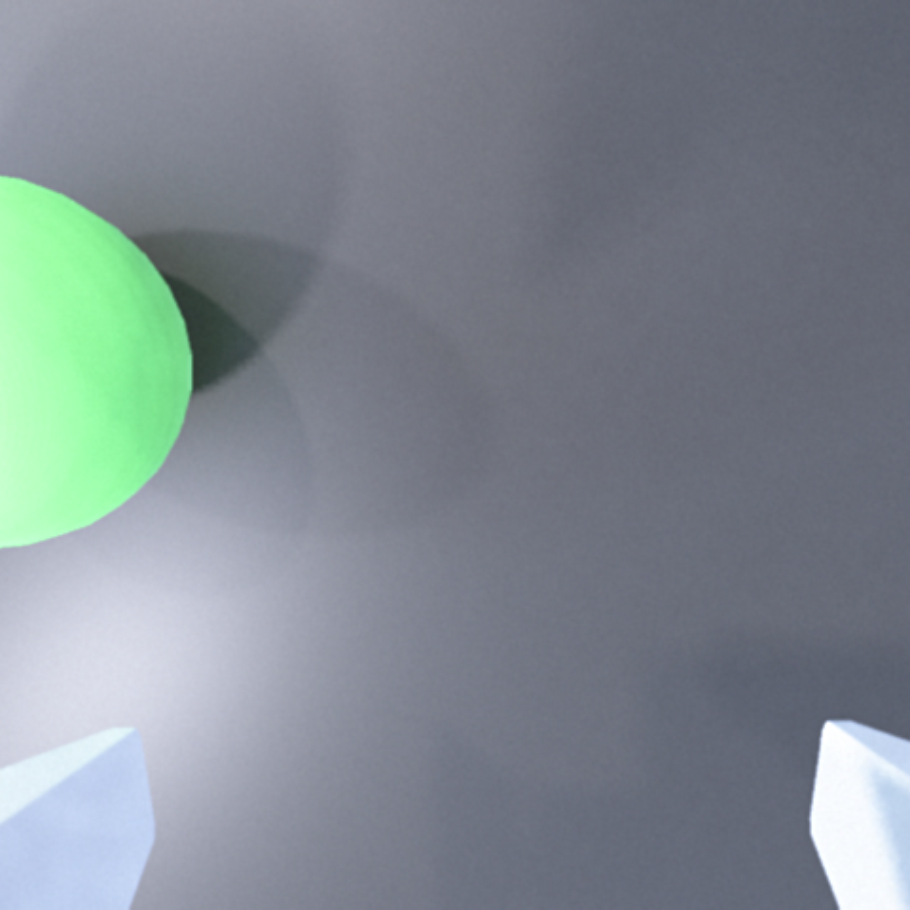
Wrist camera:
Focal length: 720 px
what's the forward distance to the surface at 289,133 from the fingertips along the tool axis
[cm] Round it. 8 centimetres
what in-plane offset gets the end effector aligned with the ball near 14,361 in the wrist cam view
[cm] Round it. 7 centimetres left and 5 centimetres up
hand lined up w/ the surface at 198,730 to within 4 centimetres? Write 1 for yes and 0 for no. 0
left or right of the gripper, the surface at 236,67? left
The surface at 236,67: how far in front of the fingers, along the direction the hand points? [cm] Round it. 8 centimetres
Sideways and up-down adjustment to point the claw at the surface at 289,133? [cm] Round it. 4 centimetres left and 9 centimetres up
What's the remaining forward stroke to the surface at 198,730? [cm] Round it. 9 centimetres
